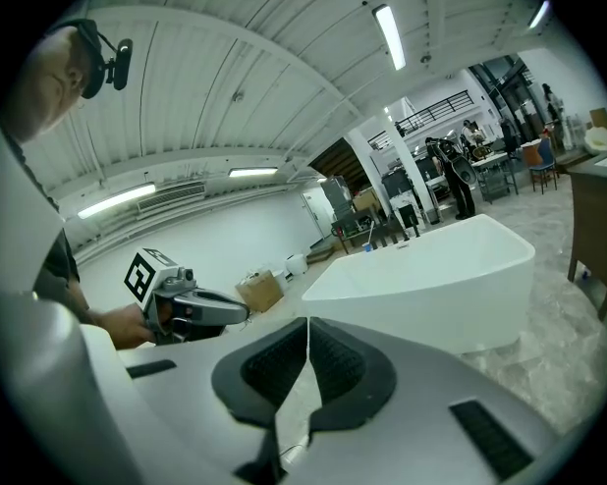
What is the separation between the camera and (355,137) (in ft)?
10.95

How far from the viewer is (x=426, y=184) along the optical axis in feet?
7.58

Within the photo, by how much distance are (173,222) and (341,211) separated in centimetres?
397.0

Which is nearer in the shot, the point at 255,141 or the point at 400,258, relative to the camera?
the point at 400,258

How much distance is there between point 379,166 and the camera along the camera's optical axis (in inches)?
149.83

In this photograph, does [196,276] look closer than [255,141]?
No

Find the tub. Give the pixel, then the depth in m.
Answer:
(425,283), 0.567 m

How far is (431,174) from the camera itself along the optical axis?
7.479 feet

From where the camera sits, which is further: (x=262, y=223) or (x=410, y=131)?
(x=410, y=131)

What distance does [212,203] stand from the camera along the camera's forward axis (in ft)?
9.63

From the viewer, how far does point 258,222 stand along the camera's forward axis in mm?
3983

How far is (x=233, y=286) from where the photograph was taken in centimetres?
308.7

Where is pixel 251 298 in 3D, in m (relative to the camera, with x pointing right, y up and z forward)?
(-1.007, -1.097, 2.702)

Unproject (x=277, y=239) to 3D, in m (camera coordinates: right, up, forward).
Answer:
(-0.754, 0.099, 4.253)

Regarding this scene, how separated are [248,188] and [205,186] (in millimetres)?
1251

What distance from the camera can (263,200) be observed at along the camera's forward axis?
4.26 metres

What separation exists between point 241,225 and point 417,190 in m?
4.11

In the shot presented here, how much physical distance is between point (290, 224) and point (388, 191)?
2.97 meters
